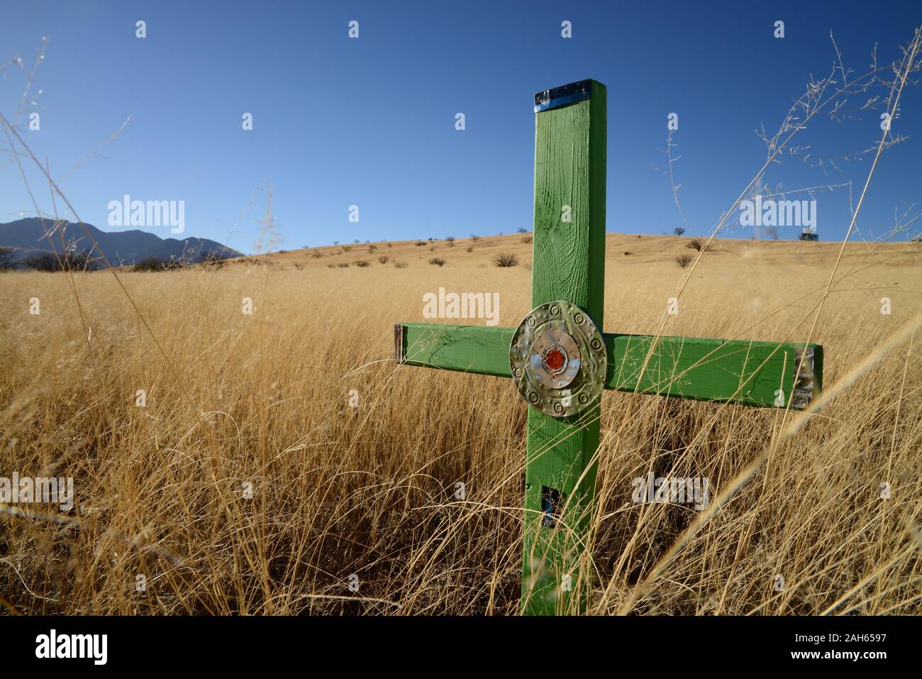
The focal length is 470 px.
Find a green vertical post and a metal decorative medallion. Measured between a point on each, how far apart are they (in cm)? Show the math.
Green vertical post: at (581, 287), depth ≈ 59.7 cm
Metal decorative medallion: at (558, 359), depth ≈ 60.5 cm
Gap across the image ≈ 9.6 cm
Depth gap = 60.5 - 59.7 = 0.8 cm
Straight-line distance = √(gap across the image² + depth gap²) = √(9.6² + 0.8²) = 9.6 cm
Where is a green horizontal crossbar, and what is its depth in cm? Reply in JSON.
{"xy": [627, 363], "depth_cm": 58.8}
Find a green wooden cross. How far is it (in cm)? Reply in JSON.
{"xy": [571, 350], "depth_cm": 59.3}
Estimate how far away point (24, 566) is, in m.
0.699
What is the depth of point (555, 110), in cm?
61.6
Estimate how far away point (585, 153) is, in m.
0.586
